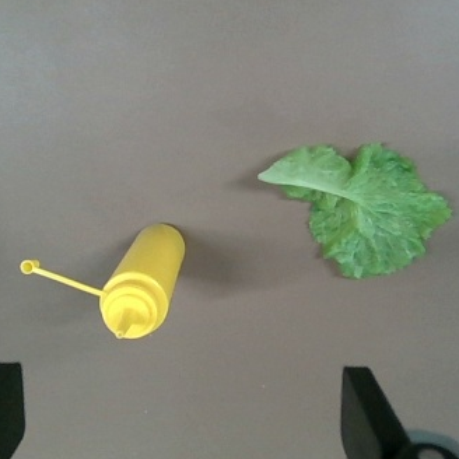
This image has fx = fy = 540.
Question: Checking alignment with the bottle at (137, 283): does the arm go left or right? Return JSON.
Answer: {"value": "left"}

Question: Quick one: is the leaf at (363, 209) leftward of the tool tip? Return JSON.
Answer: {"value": false}

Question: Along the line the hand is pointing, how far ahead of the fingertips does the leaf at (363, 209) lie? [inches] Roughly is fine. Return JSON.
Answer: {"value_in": 12}

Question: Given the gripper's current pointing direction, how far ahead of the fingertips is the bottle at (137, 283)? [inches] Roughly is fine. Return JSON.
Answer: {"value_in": 8}

